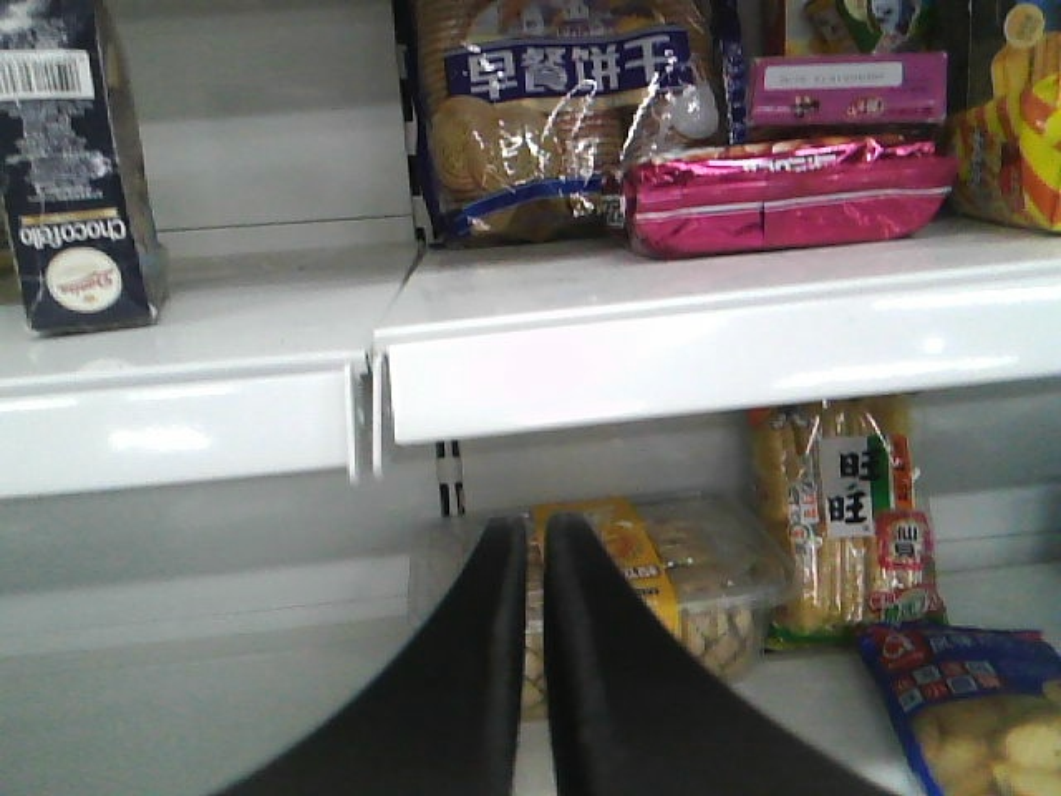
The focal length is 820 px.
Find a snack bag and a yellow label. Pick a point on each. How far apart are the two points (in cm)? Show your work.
Snack bag: at (834, 460), depth ≈ 57.5 cm
Yellow label: at (617, 523), depth ≈ 57.6 cm
Offset in the image plane ≈ 15.8 cm
Depth offset = 57.6 − 57.5 = 0.1 cm
Total distance = √(offset in the image plane² + depth offset²) = √(15.8² + 0.1²) = 15.8 cm
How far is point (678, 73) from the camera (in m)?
0.47
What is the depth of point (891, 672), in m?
0.51
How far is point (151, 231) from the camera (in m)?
0.34
